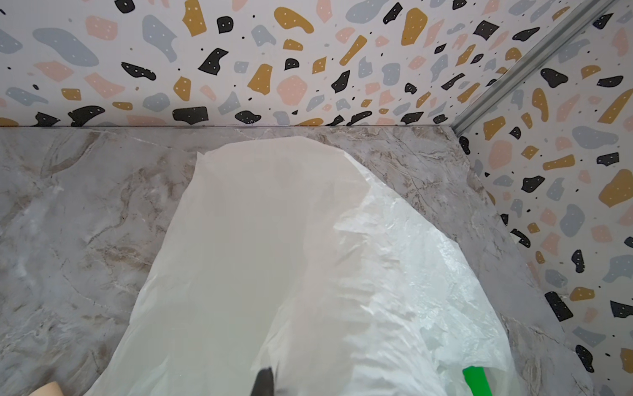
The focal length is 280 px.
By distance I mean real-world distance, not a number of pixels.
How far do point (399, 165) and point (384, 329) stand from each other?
0.55 metres

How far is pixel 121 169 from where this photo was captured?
0.36 metres

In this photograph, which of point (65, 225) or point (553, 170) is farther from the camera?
point (553, 170)

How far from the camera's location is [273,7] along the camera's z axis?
1.206 ft

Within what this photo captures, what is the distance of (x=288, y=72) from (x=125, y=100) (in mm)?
242

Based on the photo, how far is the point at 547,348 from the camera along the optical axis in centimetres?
55.9

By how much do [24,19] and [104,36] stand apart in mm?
68

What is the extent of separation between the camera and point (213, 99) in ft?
1.44

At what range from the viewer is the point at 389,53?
1.675 feet

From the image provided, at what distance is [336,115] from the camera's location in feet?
1.94

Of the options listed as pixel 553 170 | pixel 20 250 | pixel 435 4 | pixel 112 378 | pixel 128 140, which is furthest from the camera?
pixel 553 170

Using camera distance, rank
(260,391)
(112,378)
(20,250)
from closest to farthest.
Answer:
(260,391) < (112,378) < (20,250)

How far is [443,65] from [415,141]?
14.5 centimetres

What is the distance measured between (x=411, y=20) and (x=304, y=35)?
17.1 cm

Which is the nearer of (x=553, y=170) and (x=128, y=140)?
(x=128, y=140)

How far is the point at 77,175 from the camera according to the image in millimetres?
332

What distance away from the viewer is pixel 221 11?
1.125 feet

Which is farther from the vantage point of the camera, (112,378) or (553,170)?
(553,170)

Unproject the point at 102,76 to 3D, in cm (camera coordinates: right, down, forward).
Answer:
(-27.1, -14.3, 33.6)

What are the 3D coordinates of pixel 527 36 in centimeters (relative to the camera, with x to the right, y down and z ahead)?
(38.2, -27.6, 61.3)

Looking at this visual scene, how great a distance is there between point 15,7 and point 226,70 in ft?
0.73

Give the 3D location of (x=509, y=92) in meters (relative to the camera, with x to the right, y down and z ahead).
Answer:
(0.418, -0.213, 0.716)

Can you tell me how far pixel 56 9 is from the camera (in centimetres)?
26.8
